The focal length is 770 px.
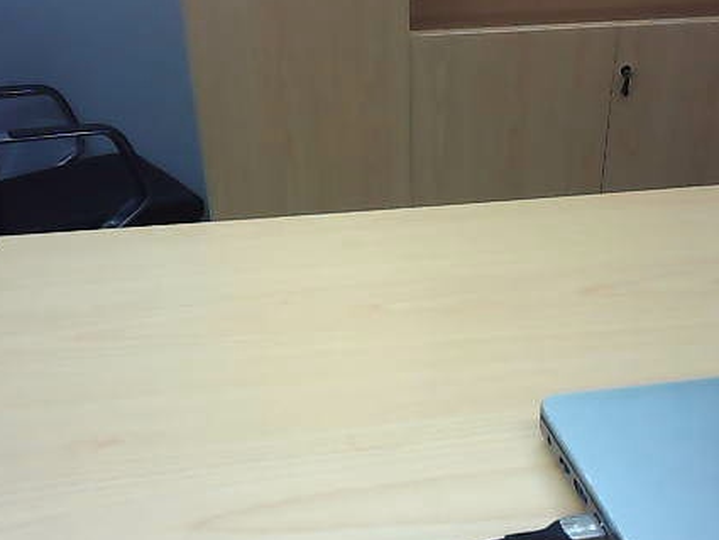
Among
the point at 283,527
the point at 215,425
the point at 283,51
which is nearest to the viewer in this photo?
the point at 283,527

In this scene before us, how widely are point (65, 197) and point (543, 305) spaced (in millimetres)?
1685

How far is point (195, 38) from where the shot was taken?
1.773m

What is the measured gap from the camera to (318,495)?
0.357 metres

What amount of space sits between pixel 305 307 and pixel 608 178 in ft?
5.403

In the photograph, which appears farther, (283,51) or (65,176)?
(65,176)

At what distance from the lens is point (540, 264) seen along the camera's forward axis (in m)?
0.602

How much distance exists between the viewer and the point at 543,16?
84.82 inches

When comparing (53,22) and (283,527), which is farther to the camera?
(53,22)

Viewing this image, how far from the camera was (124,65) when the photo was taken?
87.85 inches

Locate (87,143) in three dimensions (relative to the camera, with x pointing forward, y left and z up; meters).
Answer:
(2.281, 0.785, 0.364)

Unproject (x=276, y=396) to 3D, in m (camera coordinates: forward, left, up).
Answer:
(0.439, 0.048, -0.073)

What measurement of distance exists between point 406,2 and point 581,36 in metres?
0.431

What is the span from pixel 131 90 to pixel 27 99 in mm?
272

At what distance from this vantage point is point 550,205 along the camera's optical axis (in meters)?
0.735

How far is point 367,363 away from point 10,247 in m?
0.383

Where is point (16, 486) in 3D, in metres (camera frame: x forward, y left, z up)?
(0.376, 0.167, -0.106)

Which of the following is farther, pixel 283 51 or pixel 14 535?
pixel 283 51

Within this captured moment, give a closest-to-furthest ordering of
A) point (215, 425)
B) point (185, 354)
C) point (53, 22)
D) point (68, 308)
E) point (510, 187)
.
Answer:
point (215, 425), point (185, 354), point (68, 308), point (510, 187), point (53, 22)

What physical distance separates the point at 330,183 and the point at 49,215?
664 mm

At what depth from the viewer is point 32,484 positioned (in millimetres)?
377

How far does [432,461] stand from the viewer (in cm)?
37.6

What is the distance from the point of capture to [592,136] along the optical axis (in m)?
1.967
